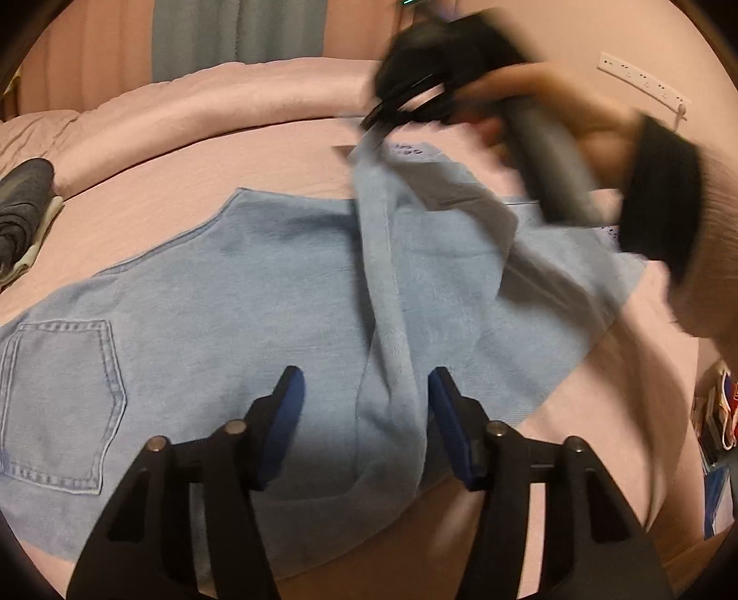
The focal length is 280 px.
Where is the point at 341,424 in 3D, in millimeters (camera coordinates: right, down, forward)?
(-11, 49, 107)

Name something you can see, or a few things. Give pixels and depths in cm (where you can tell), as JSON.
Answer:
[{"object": "folded dark garment", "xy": [20, 201]}, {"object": "rolled pink duvet", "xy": [221, 105], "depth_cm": 32.4}, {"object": "wall socket strip", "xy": [642, 83]}]

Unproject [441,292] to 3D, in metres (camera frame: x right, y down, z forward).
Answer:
(0.041, -0.005, 0.155)

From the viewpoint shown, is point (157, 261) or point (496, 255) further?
point (496, 255)

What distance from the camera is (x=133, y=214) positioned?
0.699 feet

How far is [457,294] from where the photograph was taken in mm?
156

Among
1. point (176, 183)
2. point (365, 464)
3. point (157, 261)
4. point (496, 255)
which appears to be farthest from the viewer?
point (176, 183)

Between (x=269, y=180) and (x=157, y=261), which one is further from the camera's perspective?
(x=269, y=180)

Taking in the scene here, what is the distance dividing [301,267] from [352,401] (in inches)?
3.14

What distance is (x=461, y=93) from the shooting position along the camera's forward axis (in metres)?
0.115

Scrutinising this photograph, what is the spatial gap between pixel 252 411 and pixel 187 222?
202 millimetres

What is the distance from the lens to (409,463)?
92mm

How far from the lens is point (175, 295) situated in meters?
0.129

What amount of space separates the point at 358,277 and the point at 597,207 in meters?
0.132

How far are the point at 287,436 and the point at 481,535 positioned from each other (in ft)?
0.224

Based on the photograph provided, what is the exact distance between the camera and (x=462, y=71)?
0.334ft

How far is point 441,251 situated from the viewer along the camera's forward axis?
0.175 metres

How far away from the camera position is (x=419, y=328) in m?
0.139
